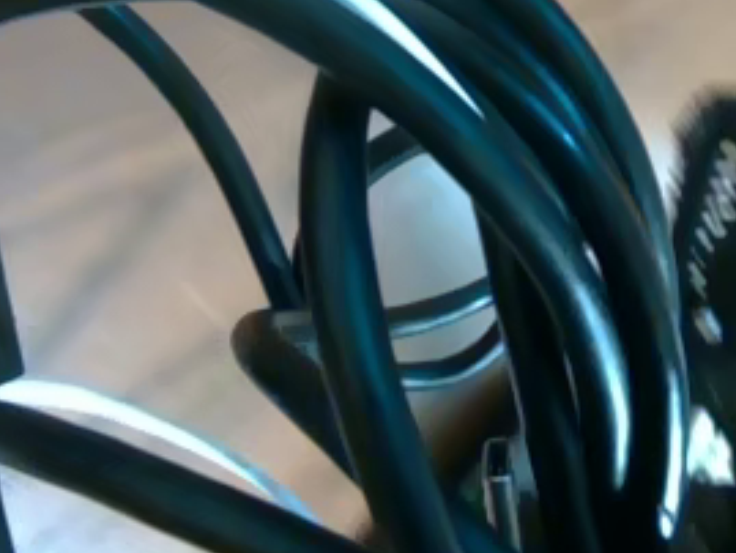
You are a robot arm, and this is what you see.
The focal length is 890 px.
Tell me the distance between the camera and the surface at <619, 171>. Report lengths in inches. Answer in JSON.

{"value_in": 3.4}

Is the surface at <69, 329> more than 20 in from where the picture was taken? Answer in JSON.

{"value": false}

Depth reading at the surface at <663, 488>? Report lengths in inches. Answer in JSON.

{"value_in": 3.4}

So how far away from us is the surface at <575, 428> in this picture? Report lengths in inches. Answer in JSON.

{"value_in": 3.4}

Is the distance from the camera to the surface at <61, 365> smaller than the distance from the camera to the surface at <324, 140>? Answer in JSON.

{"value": false}

What's the camera's distance to the surface at <69, 206>? Report lengths in inches. Answer in JSON.

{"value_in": 11.3}

